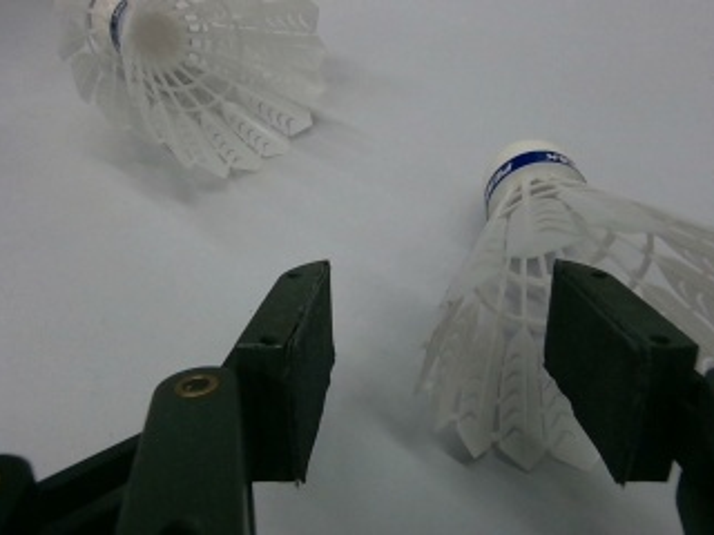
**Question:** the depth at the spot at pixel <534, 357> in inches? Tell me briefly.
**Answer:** Roughly 4.5 inches.

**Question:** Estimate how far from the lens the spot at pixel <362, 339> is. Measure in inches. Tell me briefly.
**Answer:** Close to 4.9 inches.

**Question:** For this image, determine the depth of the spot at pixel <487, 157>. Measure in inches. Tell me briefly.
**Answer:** About 6.2 inches.

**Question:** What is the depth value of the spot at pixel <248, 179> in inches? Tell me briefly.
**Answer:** About 6.4 inches.

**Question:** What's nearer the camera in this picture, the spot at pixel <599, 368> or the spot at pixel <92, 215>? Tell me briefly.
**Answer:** The spot at pixel <599, 368> is nearer the lens.

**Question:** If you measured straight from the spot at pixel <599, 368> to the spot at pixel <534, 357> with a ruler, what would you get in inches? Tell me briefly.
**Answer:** It comes to 1.6 inches.

